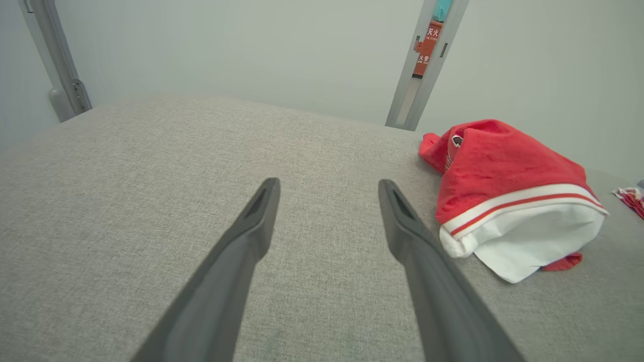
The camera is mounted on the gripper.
The breadth of the red garment @ (508,186) is about five inches.
From the lens, the red garment @ (508,186) is about eight inches away.
